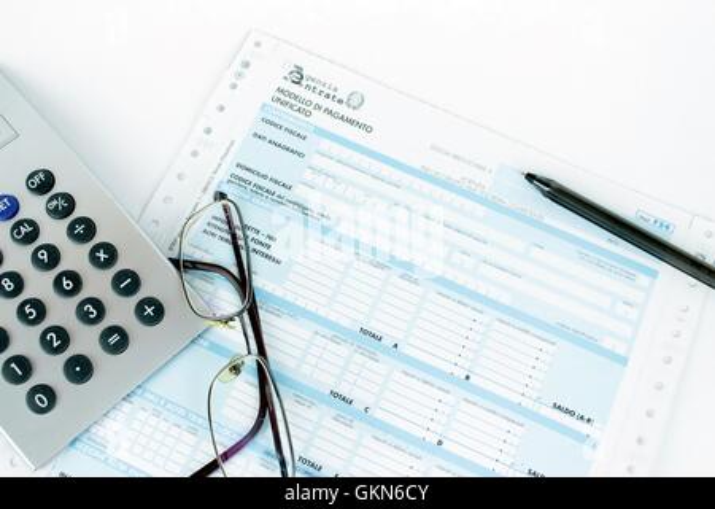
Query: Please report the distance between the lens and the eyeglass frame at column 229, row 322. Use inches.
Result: 20.6 in
